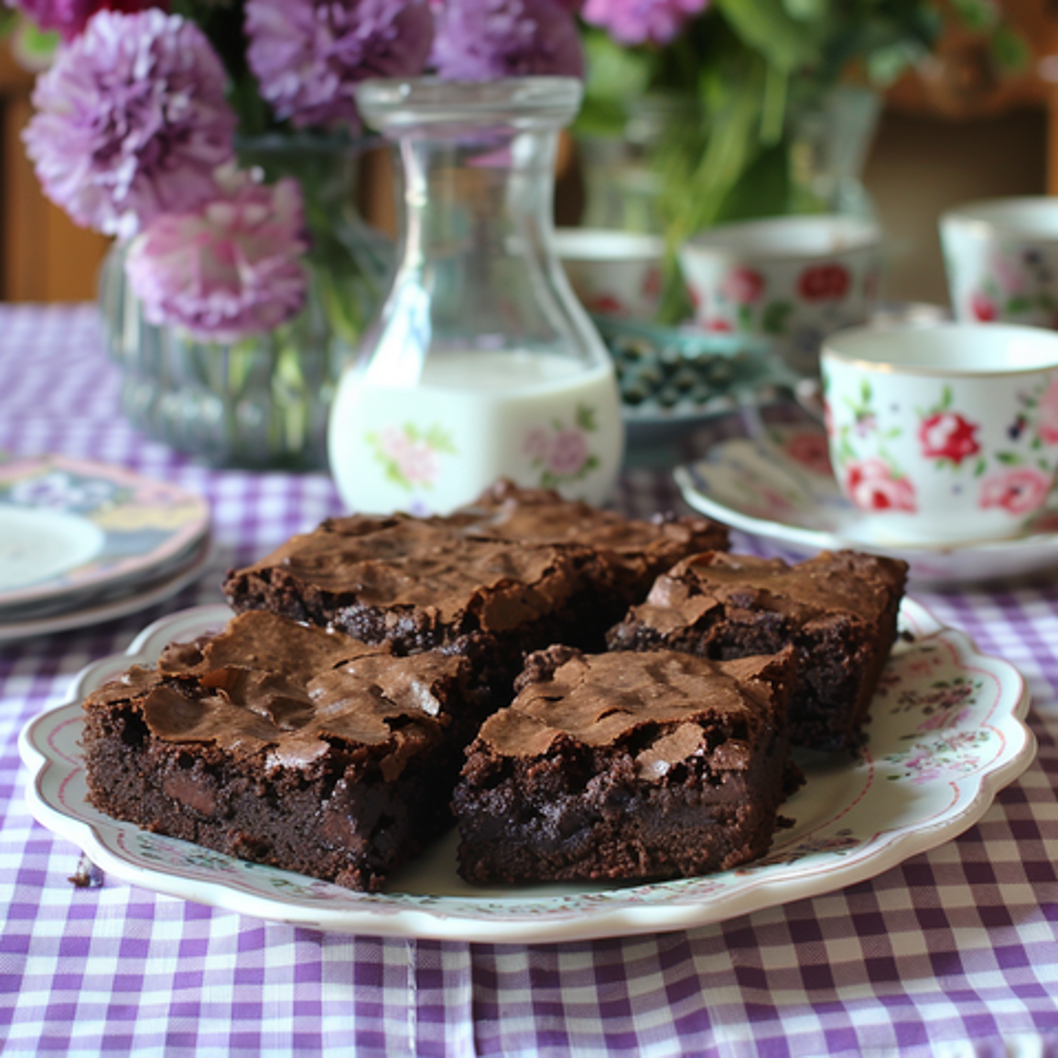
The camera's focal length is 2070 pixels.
please estimate depth for the brownie near <285, 746> Answer: Around 0.525 metres.
Determine the length of the glass milk bottle near <474, 311>. Answer: Probably 0.151 metres.
The white serving plate near <426, 900> or the brownie near <285, 746> bigger? Answer: The white serving plate wins.
